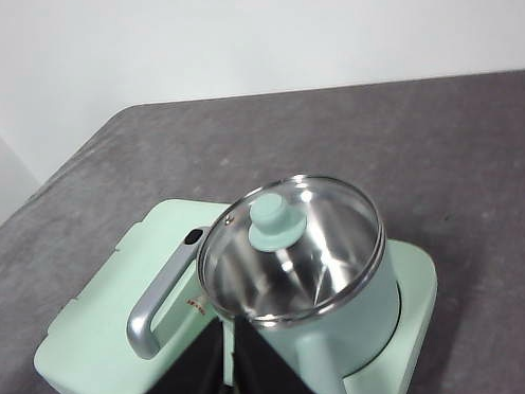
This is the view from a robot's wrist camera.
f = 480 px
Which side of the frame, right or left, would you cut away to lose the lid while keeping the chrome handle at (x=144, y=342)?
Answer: right
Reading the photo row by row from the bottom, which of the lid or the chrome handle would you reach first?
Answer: the chrome handle
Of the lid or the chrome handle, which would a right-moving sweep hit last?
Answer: the lid
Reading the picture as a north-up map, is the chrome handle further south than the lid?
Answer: yes
